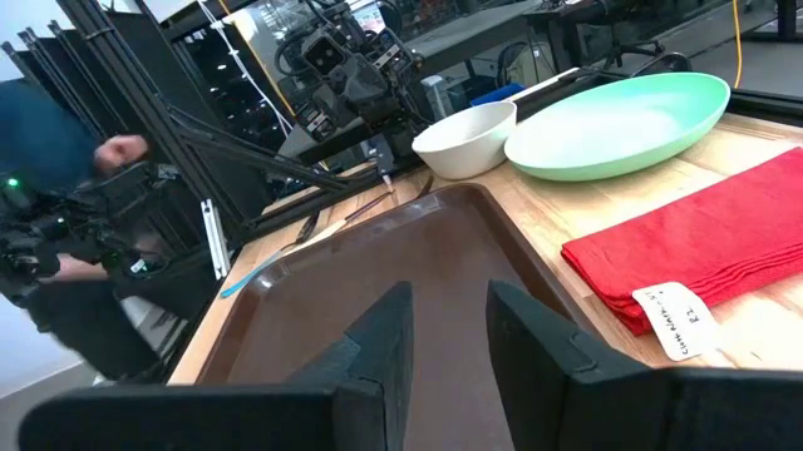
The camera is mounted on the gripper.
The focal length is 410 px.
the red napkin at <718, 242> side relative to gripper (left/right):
Right.
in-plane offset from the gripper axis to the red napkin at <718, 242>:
Right by 22 cm, down by 6 cm.
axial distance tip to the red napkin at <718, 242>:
18 cm.
